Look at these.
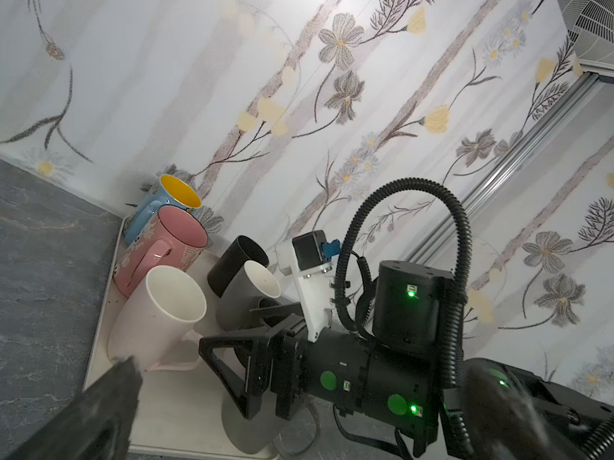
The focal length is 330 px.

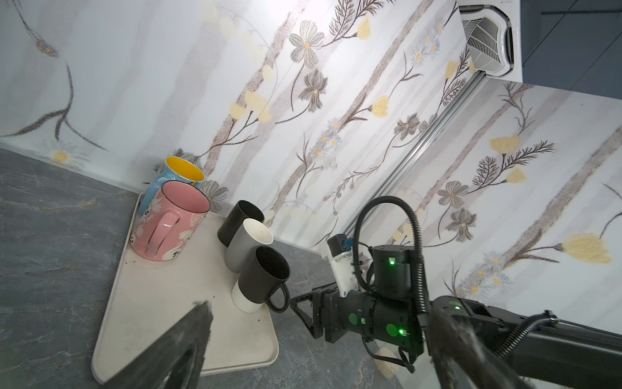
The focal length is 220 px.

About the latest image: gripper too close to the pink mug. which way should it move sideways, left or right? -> Right
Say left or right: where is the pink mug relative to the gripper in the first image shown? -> Left
